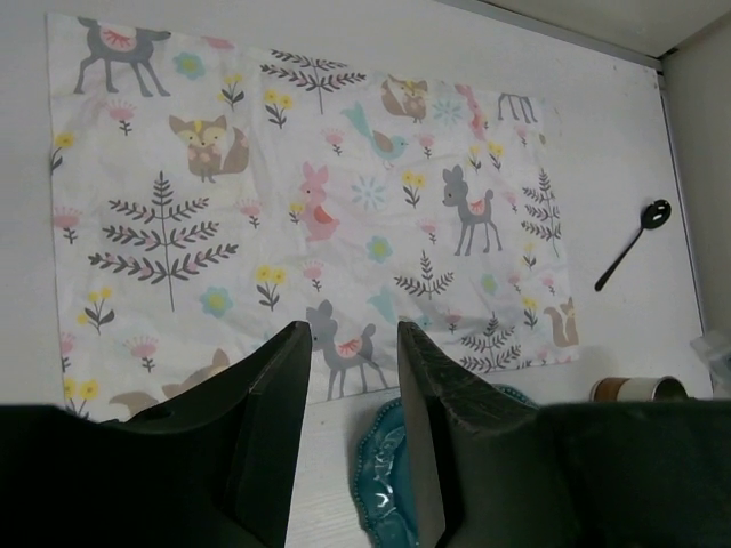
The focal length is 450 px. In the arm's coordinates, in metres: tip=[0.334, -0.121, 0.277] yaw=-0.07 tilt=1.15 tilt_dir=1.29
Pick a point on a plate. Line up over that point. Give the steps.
Plate: pixel (382, 478)
Where the gripper would land: (232, 358)
Error right in the picture ≈ 0.138 m
Error up in the picture ≈ -0.107 m
Picture right, in the arm's axes = (cos(yaw), sin(yaw)) = (cos(-0.07), sin(-0.07)) = (0.998, -0.070)
Picture up, in the arm's axes = (-sin(yaw), cos(yaw)) = (0.070, 0.998)
Move = error right × picture right + error up × picture up = 0.138 × (0.998, -0.070) + (-0.107) × (0.070, 0.998) = (0.130, -0.116) m
Target = tip + move = (0.334, -0.121) + (0.130, -0.116) = (0.464, -0.237) m
Length of the move = √(0.130² + (-0.116)²) = 0.174 m
Lined up before the move (within 0.02 m)? 0.174 ≥ 0.02, so no
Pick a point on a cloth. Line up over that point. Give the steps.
Cloth: pixel (244, 193)
Where the gripper would land: (232, 358)
Error right in the picture ≈ 0.002 m
Error up in the picture ≈ 0.148 m
Picture right, in the arm's axes = (cos(yaw), sin(yaw)) = (cos(-0.07), sin(-0.07)) = (0.998, -0.070)
Picture up, in the arm's axes = (-sin(yaw), cos(yaw)) = (0.070, 0.998)
Move = error right × picture right + error up × picture up = 0.002 × (0.998, -0.070) + 0.148 × (0.070, 0.998) = (0.012, 0.148) m
Target = tip + move = (0.334, -0.121) + (0.012, 0.148) = (0.346, 0.027) m
Length of the move = √(0.012² + 0.148²) = 0.148 m
Lined up before the move (within 0.02 m)? 0.148 ≥ 0.02, so no
